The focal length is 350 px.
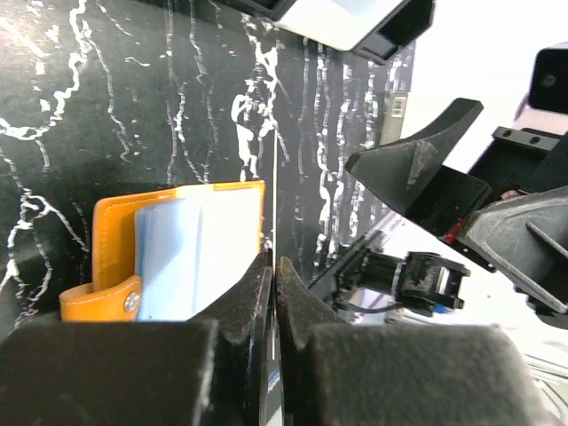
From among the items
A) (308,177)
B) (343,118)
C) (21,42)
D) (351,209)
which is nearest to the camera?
(21,42)

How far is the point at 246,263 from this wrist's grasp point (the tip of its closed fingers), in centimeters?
12.7

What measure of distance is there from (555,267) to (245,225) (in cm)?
19.0

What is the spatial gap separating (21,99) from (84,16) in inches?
1.85

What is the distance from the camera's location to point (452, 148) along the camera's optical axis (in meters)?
0.26

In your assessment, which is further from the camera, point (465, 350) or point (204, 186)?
point (204, 186)

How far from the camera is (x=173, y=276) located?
0.630ft

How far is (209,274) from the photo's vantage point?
0.765ft

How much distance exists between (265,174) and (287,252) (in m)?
0.09

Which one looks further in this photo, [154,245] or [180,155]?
[180,155]

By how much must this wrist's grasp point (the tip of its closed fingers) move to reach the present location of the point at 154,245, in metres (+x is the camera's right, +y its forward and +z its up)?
(-0.059, 0.022, 0.004)

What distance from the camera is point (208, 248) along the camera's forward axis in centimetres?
22.5

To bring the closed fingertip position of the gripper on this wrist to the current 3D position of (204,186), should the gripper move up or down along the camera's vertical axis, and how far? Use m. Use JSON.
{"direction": "up", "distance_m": 0.038}

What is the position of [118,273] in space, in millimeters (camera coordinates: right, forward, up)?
(-74, 161, -27)

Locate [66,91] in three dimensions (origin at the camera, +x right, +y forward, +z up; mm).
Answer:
(-93, 151, 54)

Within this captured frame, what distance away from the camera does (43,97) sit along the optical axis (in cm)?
14.4

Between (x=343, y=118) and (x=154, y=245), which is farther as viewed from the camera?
(x=343, y=118)

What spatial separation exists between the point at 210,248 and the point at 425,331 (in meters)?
0.20

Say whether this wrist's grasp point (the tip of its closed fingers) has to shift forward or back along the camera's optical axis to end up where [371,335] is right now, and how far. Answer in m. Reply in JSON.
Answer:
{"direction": "back", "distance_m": 0.116}

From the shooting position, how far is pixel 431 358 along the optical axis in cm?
3.2

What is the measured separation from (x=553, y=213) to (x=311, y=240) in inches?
9.89

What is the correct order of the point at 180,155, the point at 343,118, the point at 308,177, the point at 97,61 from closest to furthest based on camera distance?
the point at 97,61 → the point at 180,155 → the point at 308,177 → the point at 343,118

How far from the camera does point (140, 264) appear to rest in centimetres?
16.5

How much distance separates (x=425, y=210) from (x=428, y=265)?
261 mm

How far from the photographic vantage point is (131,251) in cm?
16.6

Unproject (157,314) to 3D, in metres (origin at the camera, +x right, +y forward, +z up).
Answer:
(-0.064, 0.183, -0.052)

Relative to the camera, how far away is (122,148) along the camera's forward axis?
0.18 metres
